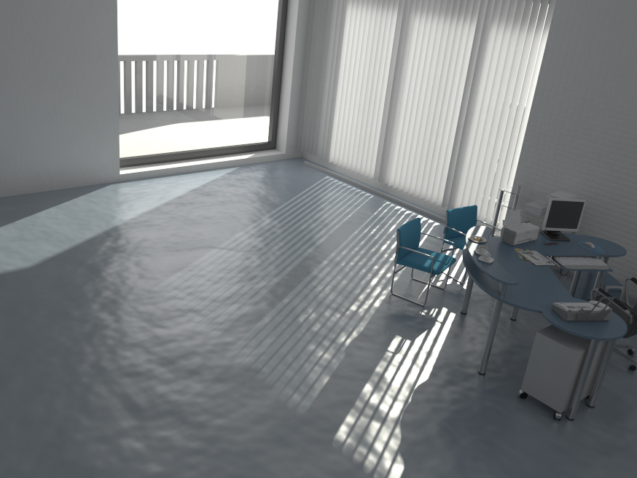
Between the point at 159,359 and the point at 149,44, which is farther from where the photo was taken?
the point at 149,44

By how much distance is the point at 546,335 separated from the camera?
4.97m

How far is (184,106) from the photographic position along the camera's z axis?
9684 millimetres

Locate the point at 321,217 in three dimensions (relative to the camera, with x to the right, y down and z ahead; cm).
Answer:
(4, -28, 855)

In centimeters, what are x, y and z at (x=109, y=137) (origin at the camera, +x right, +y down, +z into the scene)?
(-284, -138, 871)

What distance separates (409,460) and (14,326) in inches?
134

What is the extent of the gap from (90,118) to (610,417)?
6920 millimetres

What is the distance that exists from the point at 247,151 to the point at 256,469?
7236 millimetres

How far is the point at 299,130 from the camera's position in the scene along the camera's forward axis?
1086 centimetres

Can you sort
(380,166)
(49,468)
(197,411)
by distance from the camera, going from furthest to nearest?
(380,166), (197,411), (49,468)

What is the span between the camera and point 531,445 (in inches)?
184

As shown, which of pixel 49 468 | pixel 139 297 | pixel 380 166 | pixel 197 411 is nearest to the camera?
pixel 49 468

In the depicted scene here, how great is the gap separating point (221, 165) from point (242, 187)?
0.98 metres

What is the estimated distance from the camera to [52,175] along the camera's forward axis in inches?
329

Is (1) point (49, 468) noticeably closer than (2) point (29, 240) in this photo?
Yes

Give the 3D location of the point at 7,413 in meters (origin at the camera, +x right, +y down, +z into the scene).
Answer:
(-2.14, 1.20, 4.36)

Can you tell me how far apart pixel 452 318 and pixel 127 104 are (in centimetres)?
554

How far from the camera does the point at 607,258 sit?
6309 millimetres

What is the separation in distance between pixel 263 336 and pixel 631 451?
2975mm

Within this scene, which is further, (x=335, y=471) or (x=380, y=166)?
(x=380, y=166)

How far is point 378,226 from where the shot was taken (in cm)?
847

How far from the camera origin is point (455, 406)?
16.5 ft

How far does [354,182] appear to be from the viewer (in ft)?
32.8
